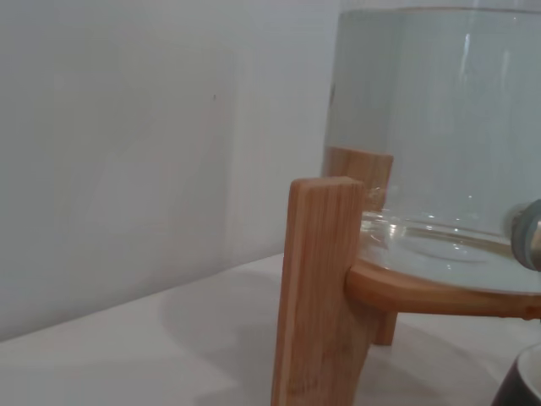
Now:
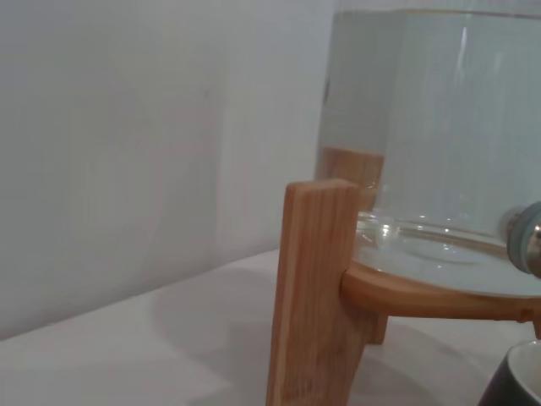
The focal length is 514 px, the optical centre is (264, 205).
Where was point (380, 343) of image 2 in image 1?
[389, 345]
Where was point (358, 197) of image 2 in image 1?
[363, 195]
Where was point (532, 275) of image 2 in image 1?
[537, 272]
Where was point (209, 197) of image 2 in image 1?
[218, 199]
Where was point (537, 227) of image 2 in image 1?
[539, 223]
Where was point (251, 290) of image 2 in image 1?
[260, 292]
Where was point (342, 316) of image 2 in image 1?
[347, 314]
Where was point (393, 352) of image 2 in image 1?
[402, 353]
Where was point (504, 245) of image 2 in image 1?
[509, 243]
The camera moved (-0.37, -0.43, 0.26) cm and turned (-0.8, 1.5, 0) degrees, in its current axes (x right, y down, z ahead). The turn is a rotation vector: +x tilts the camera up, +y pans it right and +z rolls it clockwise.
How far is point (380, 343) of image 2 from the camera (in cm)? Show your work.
Same point in image 1: (389, 345)
Lens distortion: small
Without the rotation = (389, 345) rotated by (0.8, -1.5, 0) degrees = (374, 337)
Shift in x = 374 - 380 = -6 px, too small to triangulate
Depth by eye ≈ 38.3 cm
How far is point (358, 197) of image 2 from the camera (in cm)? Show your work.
Same point in image 1: (363, 195)
Lens distortion: small
Without the rotation = (363, 195) rotated by (0.8, -1.5, 0) degrees = (349, 188)
Shift in x = 349 - 358 = -9 px, too small to triangulate
Depth by eye ≈ 23.4 cm
